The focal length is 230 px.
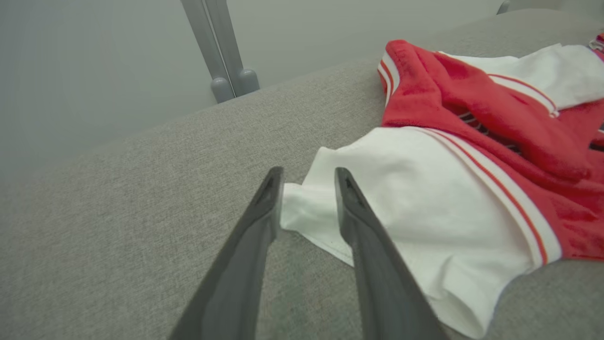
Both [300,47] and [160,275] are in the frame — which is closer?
[160,275]

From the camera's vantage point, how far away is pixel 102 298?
121 millimetres

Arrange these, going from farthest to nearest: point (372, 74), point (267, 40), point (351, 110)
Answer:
1. point (267, 40)
2. point (372, 74)
3. point (351, 110)

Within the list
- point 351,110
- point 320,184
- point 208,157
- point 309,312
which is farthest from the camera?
point 351,110

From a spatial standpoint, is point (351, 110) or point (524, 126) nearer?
point (524, 126)

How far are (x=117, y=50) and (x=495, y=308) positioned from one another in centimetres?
57.8

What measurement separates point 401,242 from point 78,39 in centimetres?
54.3

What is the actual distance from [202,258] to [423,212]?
0.126 m

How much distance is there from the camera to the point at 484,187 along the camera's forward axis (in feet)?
0.394

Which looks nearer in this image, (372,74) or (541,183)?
(541,183)

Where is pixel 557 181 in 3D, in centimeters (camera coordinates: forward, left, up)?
(11.8, -14.0, -1.1)

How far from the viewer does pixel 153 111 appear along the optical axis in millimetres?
494

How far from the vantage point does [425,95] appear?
0.158 meters

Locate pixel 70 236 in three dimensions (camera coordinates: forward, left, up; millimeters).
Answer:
(147, 155, -51)

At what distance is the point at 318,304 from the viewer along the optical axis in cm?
11.5

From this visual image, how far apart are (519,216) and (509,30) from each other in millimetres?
406

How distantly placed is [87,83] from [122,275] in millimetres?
454

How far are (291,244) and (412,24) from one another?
72.3 centimetres

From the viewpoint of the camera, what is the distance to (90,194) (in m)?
0.170

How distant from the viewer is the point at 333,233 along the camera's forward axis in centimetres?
13.5

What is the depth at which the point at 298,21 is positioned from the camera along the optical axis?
1.629 ft

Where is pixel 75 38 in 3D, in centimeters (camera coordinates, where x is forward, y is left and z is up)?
(35.7, 37.2, 20.2)

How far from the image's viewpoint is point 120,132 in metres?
0.491
